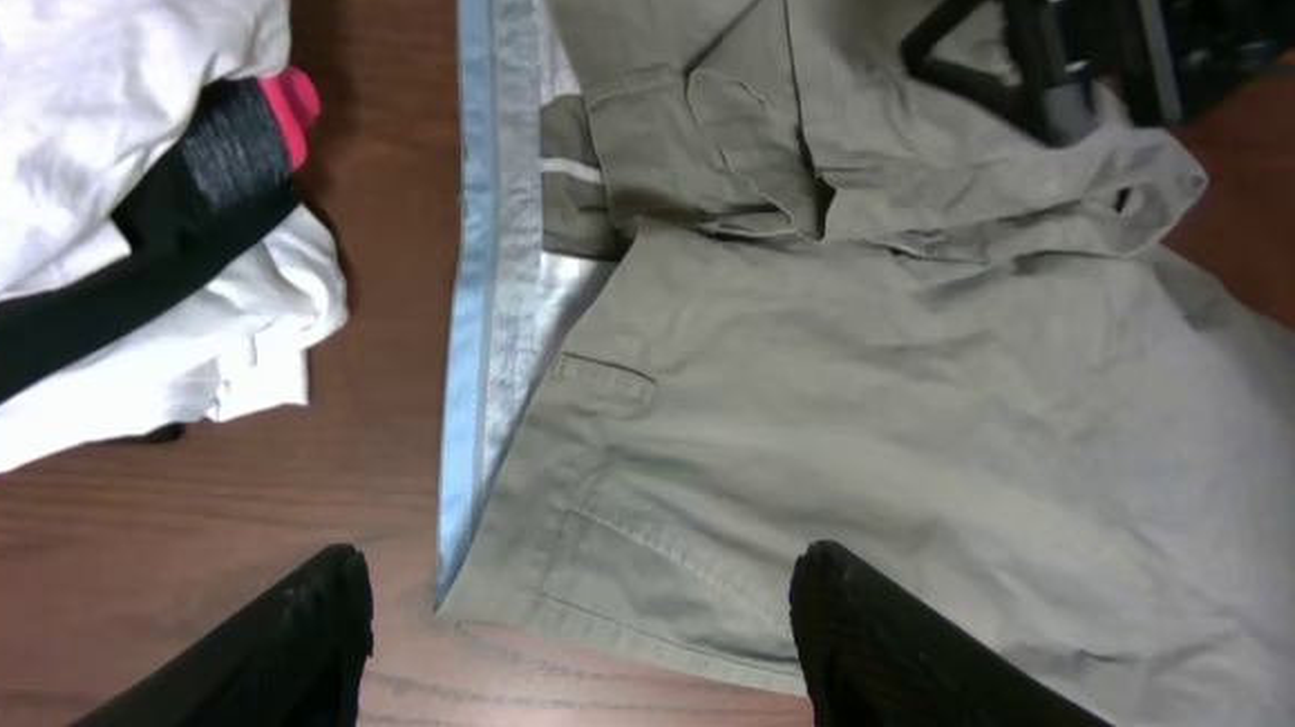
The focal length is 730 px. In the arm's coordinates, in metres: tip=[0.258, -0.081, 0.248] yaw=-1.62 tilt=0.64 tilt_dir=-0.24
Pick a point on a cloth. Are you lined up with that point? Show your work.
Cloth: pixel (65, 23)
Where the gripper would land, going straight down: (505, 486)
Error right in the image ≈ -0.153 m
Error up in the image ≈ 0.154 m
Image right, in the arm's axes = (cos(yaw), sin(yaw)) = (cos(-1.62), sin(-1.62)) = (-0.049, -0.999)
Image up, in the arm's axes = (-sin(yaw), cos(yaw)) = (0.999, -0.049)
Move = error right · image right + error up · image up = -0.153 · (-0.049, -0.999) + 0.154 · (0.999, -0.049) = (0.161, 0.145) m
Target = tip + move = (0.258, -0.081) + (0.161, 0.145) = (0.419, 0.064) m
Distance to move = √(0.161² + 0.145²) = 0.217 m
Lined up (within 0.02 m)? 0.217 ≥ 0.02, so no
